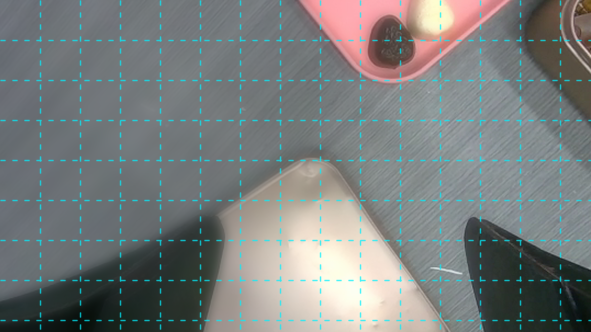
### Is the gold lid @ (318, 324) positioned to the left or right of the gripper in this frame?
Easy: left.

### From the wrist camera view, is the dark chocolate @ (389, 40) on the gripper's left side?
nope

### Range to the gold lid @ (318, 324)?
Close to 325 mm.

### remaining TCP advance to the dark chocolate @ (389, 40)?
About 157 mm.

